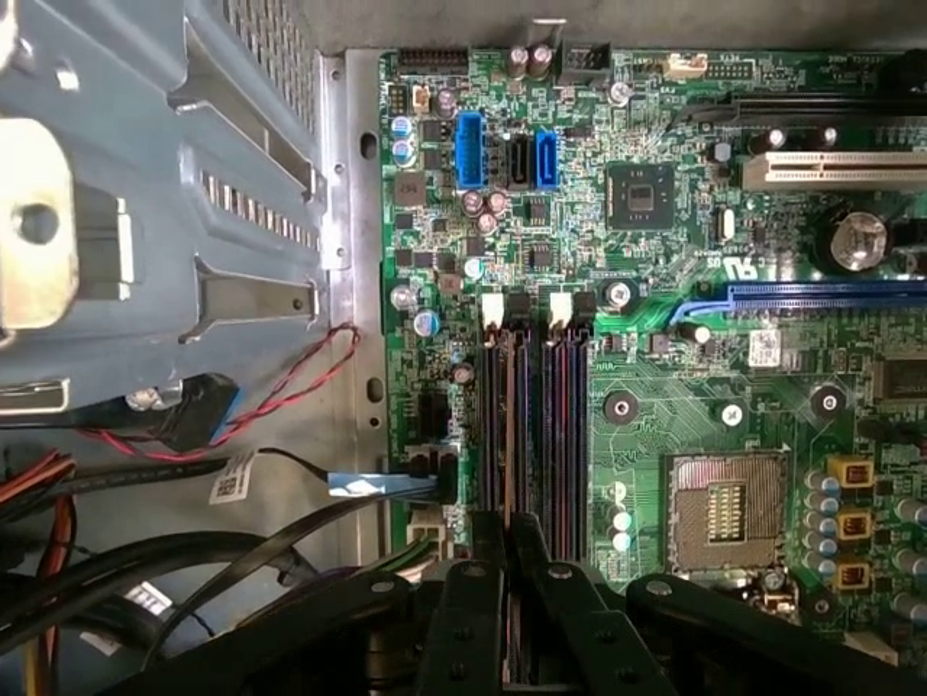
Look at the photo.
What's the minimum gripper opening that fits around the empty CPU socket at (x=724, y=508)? 4.1cm
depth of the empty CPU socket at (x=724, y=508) 20.3cm
